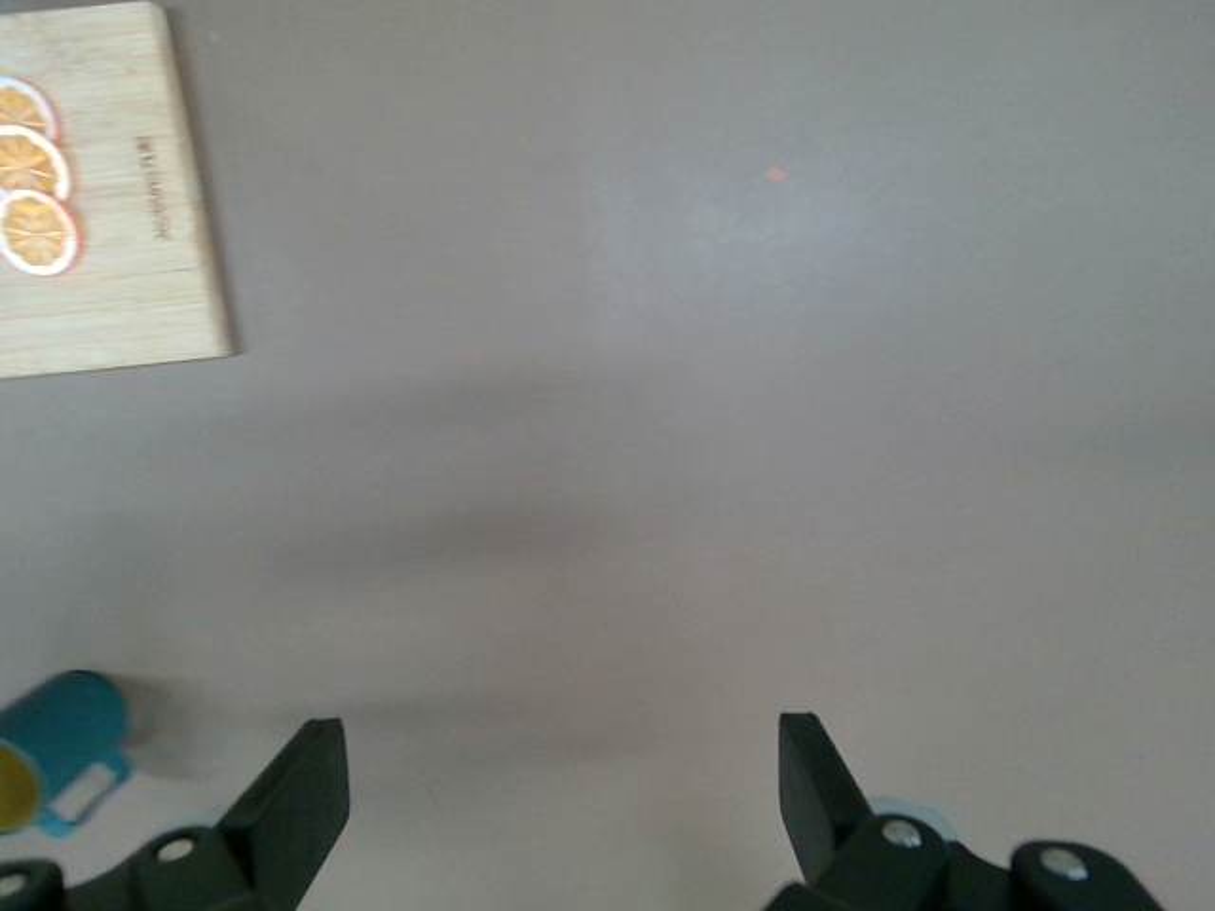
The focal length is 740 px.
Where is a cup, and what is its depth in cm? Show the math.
Pixel: (65, 729)
Edge pixels: (64, 672), (64, 836)
Size in pixels = 836 − 672 = 164 px
Actual size ≈ 12.3 cm
Depth = focal length × actual size / size in pixels = 740 × 12.3 / 164 = 55.5 cm
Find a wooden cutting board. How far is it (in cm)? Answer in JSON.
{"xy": [137, 302], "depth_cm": 52.9}
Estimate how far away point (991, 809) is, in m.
0.622
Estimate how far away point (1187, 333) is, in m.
0.534
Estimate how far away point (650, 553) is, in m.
0.578
